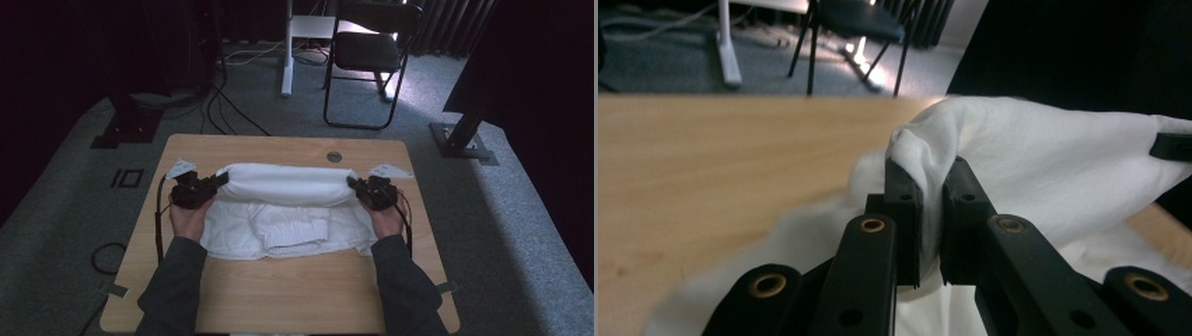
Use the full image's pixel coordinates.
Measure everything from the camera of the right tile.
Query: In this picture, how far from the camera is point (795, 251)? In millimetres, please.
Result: Its depth is about 237 millimetres.
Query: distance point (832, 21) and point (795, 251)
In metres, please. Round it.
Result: Just about 1.11 metres.
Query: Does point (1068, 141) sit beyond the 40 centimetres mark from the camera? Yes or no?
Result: No.
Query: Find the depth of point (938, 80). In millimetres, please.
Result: 2139 millimetres or so.
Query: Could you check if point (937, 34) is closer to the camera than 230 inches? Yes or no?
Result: Yes.
